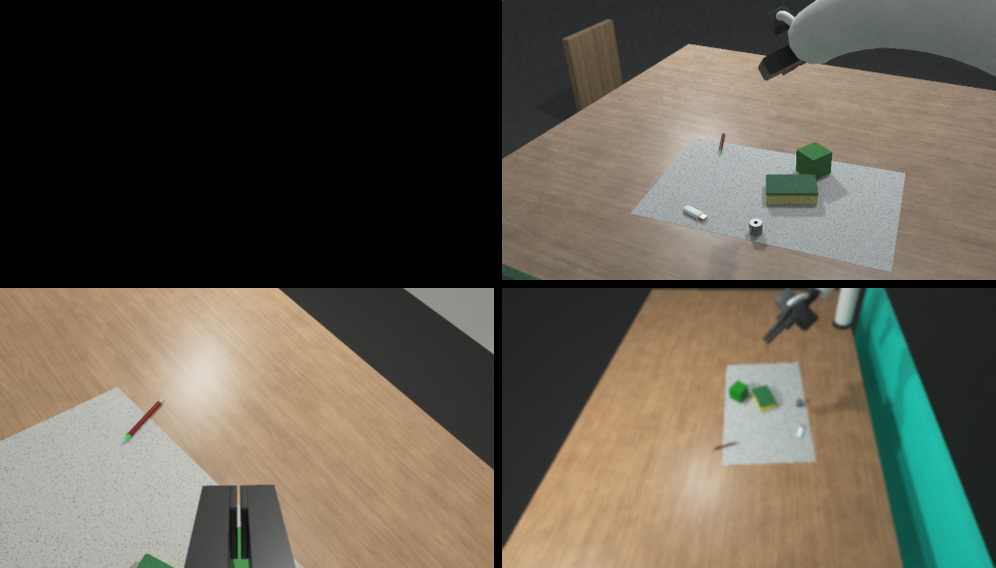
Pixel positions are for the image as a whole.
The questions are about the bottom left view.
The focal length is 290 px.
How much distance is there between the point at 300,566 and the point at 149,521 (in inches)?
7.93

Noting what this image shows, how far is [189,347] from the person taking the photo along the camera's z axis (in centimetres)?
55.5

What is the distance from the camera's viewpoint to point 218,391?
1.688 ft

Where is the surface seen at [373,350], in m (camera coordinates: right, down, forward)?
(1.111, -0.676, 2.608)

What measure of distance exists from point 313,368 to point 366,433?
18.3 centimetres

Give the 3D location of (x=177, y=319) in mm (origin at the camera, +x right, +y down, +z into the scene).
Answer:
(-141, -220, 593)

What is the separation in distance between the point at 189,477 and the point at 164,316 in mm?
356

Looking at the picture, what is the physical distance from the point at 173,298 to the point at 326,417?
0.41 m

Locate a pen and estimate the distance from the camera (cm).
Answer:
[143, 419], 41.8 cm

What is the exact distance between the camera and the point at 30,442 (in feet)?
1.16

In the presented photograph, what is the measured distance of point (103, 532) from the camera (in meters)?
0.32

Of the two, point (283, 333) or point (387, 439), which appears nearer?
point (387, 439)

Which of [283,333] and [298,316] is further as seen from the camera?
[298,316]

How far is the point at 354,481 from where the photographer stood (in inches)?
19.71

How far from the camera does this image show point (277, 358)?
0.63m

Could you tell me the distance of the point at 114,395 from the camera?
1.425ft

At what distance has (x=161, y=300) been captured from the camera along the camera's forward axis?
61.3 cm
